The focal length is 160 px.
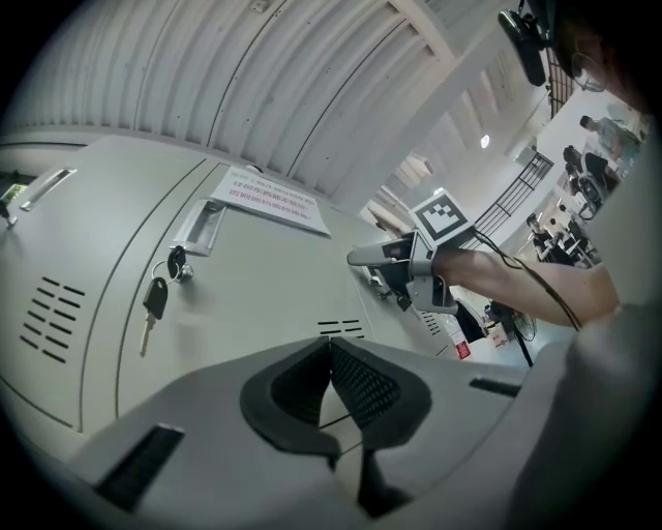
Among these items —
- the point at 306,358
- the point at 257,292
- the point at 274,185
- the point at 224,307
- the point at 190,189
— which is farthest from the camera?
the point at 274,185

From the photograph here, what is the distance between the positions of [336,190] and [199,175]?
148.4cm

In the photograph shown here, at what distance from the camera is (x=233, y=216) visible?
19.5 centimetres

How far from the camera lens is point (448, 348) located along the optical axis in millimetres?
304

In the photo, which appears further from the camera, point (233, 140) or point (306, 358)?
point (233, 140)

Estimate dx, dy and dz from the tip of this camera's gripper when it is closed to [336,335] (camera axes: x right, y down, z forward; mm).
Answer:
(1, 34, 61)

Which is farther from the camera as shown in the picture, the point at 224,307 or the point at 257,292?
the point at 257,292

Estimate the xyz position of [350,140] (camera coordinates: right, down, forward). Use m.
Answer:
(0.191, -1.072, 1.177)

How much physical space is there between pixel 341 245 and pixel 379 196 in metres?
4.591

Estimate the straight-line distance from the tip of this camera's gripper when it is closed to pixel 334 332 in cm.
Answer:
6.9

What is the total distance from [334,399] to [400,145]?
1.567 metres

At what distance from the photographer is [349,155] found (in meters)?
1.290

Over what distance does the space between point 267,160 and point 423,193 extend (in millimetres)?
4927

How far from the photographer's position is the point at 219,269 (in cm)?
14.0

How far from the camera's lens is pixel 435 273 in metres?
0.183

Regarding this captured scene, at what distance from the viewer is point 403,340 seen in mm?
231

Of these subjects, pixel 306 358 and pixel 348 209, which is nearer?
pixel 306 358

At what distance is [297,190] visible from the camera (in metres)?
0.372

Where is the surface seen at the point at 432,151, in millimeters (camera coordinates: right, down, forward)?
(2691, -2827, 3099)

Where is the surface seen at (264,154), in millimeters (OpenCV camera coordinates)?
(-538, -892, 1109)

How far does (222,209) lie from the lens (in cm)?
19.1

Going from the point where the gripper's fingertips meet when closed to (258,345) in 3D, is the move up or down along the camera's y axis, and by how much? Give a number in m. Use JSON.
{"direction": "down", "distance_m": 0.020}

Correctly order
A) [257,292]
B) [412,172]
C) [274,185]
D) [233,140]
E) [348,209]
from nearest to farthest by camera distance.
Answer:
[257,292] < [274,185] < [233,140] < [348,209] < [412,172]

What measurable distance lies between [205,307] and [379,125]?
5.570ft

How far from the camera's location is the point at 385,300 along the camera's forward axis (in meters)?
0.275

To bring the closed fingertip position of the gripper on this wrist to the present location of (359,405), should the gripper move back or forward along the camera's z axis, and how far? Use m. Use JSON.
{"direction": "back", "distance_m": 0.038}

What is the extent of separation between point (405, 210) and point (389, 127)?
14.269 ft
